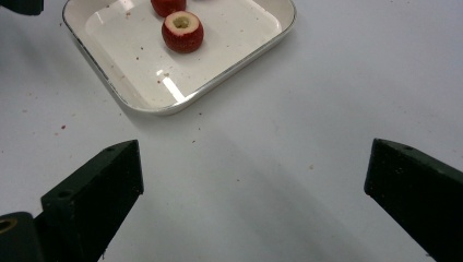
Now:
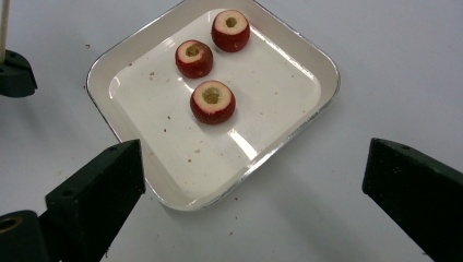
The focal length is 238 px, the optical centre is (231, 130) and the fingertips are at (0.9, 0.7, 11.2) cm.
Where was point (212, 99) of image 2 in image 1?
[182, 27]
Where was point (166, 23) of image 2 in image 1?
out of view
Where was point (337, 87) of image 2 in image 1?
[294, 19]
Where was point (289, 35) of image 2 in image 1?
out of view
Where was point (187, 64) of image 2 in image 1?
[161, 1]
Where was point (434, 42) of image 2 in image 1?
out of view
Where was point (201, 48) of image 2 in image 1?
out of view
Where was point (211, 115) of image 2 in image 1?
[180, 37]
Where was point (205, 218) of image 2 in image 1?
[170, 129]
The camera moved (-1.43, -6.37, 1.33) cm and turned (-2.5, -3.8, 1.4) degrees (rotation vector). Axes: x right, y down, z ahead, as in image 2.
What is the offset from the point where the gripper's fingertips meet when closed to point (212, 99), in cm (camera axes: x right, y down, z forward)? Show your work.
In image 1: (182, 27)
Lens distortion: small
With the camera's turn undone = (182, 27) rotated by (2.5, 3.8, -1.4) degrees = (195, 17)
Parallax in y = 17 − 99 = -82 px
Pixels from centre = 17 − 130 = -113 px
Depth = (focal length × move down − pixels from centre × move ahead) ÷ parallax = (238 × (-6.37) − (-113) × 1.33) ÷ (-82) = (-1516.06 − (-150.29)) ÷ (-82) = -1365.77 ÷ (-82) = 16.7 cm
Right of the camera = (x − centre x) × depth ÷ focal length = (212 − 231) × 16.7 ÷ 238 = -1.3 cm
Down from the camera = (y − centre y) × depth ÷ focal length = (99 − 130) × 16.7 ÷ 238 = -2.2 cm
From the fingertips = (right, down, depth) − fingertips = (-1.3, -2.2, 16.7) − (0.9, 0.7, 11.2) = (-2.2, -2.9, 5.5) cm
Would the fingertips close on that exact spot? no
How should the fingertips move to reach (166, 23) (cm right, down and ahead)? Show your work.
In image 1: out of view, so can't triangulate
Depth by eye ≈ 20.5 cm
Right of the camera = (x − centre x) × depth ÷ focal length = (166 − 231) × 20.5 ÷ 238 = -5.6 cm
Down from the camera = (y − centre y) × depth ÷ focal length = (23 − 130) × 20.5 ÷ 238 = -9.2 cm
From the fingertips = (right, down, depth) − fingertips = (-5.6, -9.2, 20.5) − (0.9, 0.7, 11.2) = (-6.5, -9.9, 9.3) cm
Would the fingertips close on that exact spot? no
